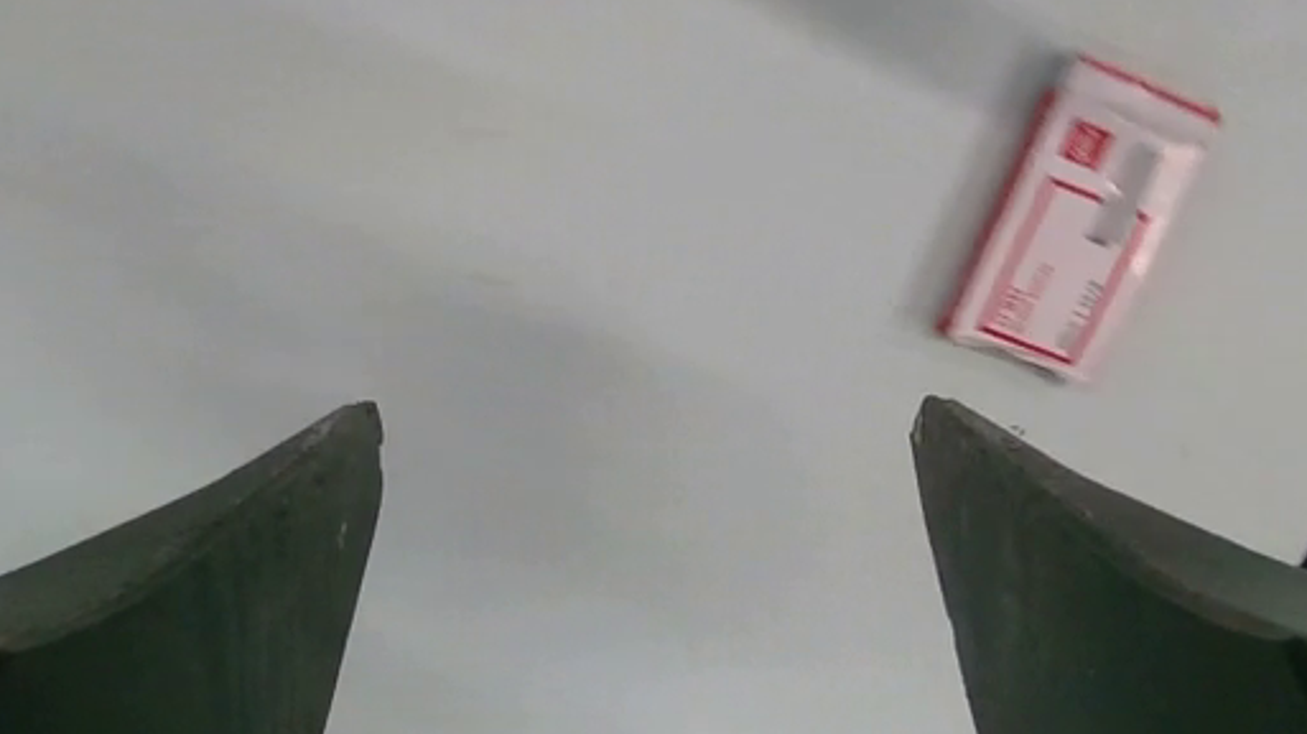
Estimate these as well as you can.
(1) How much does the red-and-white box at [1114, 149] measure along its longest side?
Solution: 7.9 centimetres
(2) Depth reading at the red-and-white box at [1114, 149]?
Solution: 25.5 centimetres
